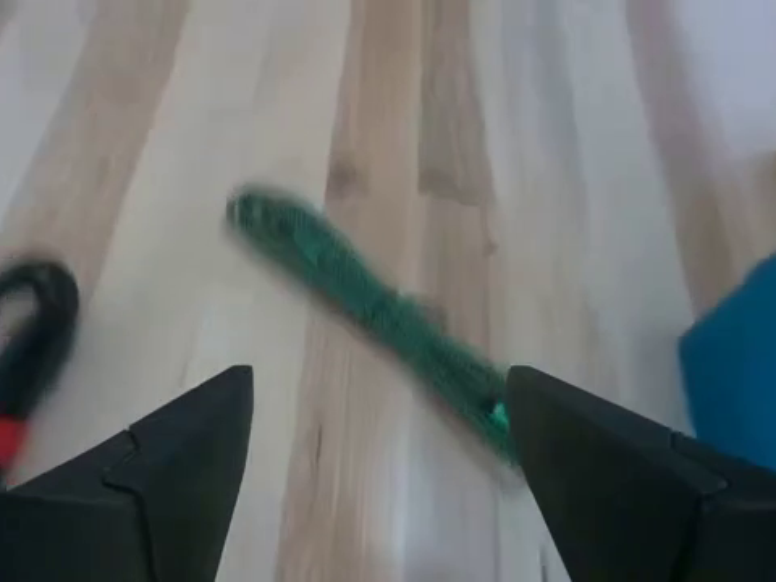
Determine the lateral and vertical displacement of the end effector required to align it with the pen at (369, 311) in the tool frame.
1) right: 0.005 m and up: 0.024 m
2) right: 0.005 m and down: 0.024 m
2
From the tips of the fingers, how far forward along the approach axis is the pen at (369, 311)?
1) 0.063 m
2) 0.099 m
2
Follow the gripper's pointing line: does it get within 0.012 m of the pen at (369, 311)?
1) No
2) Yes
1
